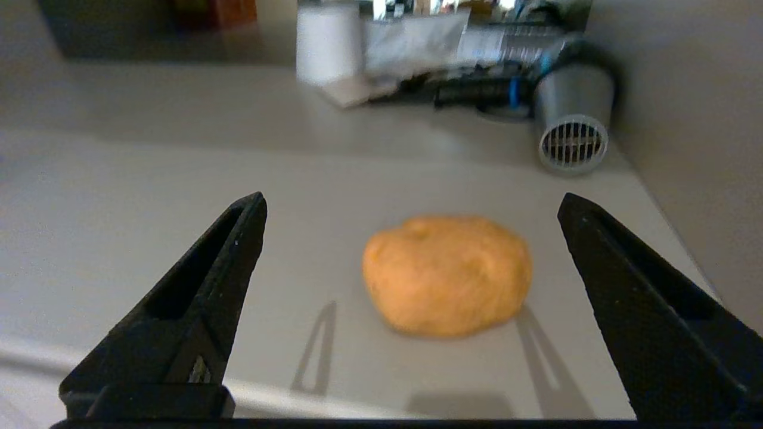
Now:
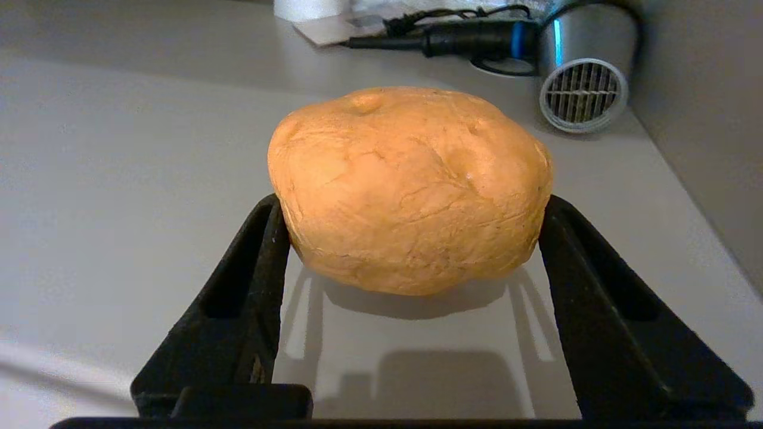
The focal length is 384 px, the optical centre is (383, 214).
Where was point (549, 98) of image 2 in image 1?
[546, 149]
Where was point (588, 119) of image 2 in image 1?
[579, 164]
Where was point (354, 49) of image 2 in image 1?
[371, 106]
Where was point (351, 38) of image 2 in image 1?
[370, 99]
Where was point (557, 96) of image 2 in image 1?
[552, 148]
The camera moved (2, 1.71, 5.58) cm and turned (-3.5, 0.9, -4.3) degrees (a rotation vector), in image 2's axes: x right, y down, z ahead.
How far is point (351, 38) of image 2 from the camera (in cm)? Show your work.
In image 1: (370, 99)
Lens distortion: small
Without the rotation = (370, 99) rotated by (3.5, -0.9, 4.3) degrees = (373, 72)
Parallax in y = 72 − 38 = 34 px
Pixels from centre = 72 − 214 = -142 px
Depth = (focal length × move down − pixels from centre × move ahead) ÷ parallax = (384 × 1.71 − (-142) × 5.58) ÷ 34 = (656.64 − (-792.36)) ÷ 34 = 1449 ÷ 34 = 42.6 cm
